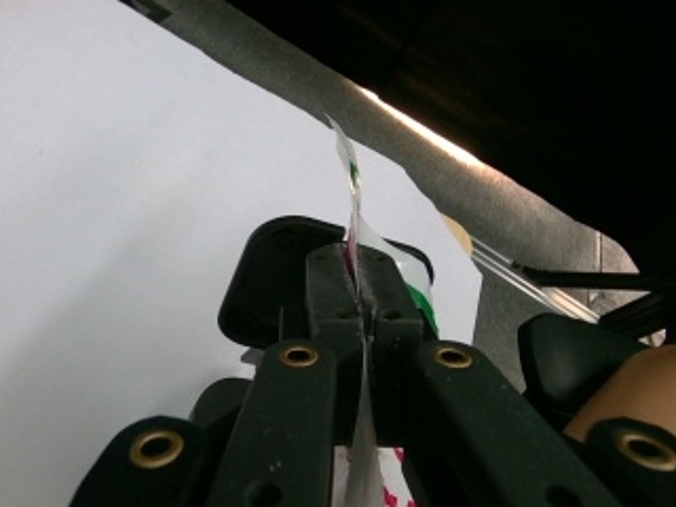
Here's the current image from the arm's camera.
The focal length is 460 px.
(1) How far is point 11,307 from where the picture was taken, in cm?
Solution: Somewhere near 25.0cm.
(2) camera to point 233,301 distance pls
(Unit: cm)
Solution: The depth is 17.9cm.
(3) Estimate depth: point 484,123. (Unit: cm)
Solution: It's roughly 135.0cm from the lens.
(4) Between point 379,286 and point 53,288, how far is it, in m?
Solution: It comes to 0.249m.
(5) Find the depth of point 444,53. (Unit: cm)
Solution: Point 444,53 sits about 122.8cm away.
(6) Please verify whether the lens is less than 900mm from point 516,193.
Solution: No
